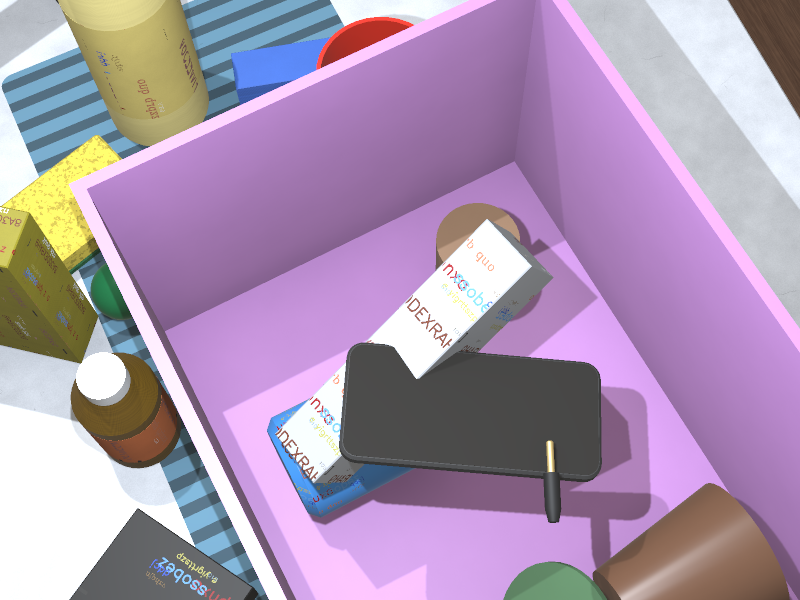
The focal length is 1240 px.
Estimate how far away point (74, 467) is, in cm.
84.3
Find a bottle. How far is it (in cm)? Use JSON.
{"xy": [125, 409], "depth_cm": 76.0}
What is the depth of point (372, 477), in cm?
78.0
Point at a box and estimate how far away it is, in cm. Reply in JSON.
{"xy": [426, 335], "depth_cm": 69.8}
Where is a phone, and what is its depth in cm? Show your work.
Position in the image: (472, 414)
Edge pixels: (343, 401), (600, 423)
Apparent size = √((600 − 343)² + (423 − 401)²) = 258 px
Physical size ≈ 14.5 cm
Depth = focal length × physical size / apparent size = 1240 × 14.5 / 258 = 69.7 cm
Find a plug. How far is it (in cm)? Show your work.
Position in the image: (552, 487)
Edge pixels: (549, 441), (553, 522)
Apparent size = √((553 − 549)² + (522 − 441)²) = 81 px
Physical size ≈ 4.4 cm
Depth = focal length × physical size / apparent size = 1240 × 4.4 / 81 = 67.4 cm
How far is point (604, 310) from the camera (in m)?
0.874
